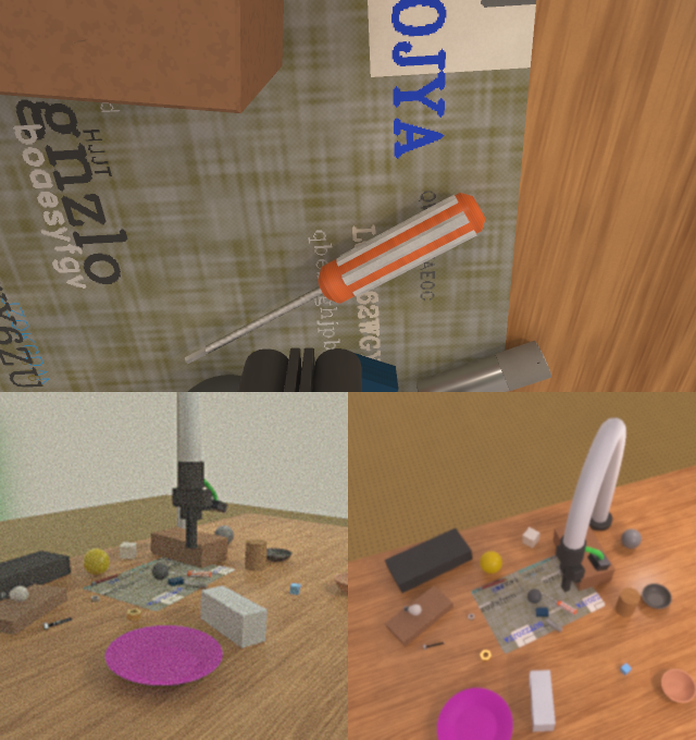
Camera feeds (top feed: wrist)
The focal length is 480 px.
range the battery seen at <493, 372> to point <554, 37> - 121 millimeters
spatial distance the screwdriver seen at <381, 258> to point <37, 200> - 121 millimeters
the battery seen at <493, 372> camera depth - 181 millimeters
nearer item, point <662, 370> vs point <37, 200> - point <37, 200>
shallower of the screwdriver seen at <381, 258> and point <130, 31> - point <130, 31>
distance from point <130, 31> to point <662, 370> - 226 millimeters
